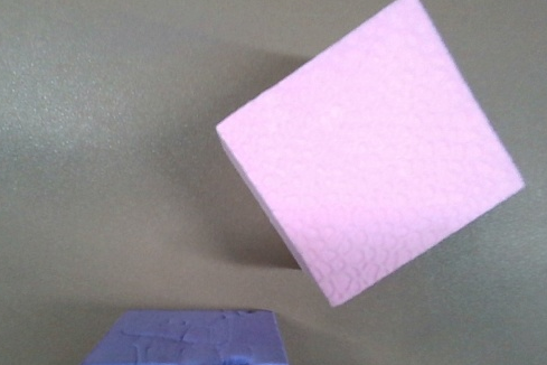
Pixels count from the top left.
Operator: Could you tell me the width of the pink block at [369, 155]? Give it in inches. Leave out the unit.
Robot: 2.4
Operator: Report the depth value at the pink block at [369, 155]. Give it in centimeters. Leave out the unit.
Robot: 11.3
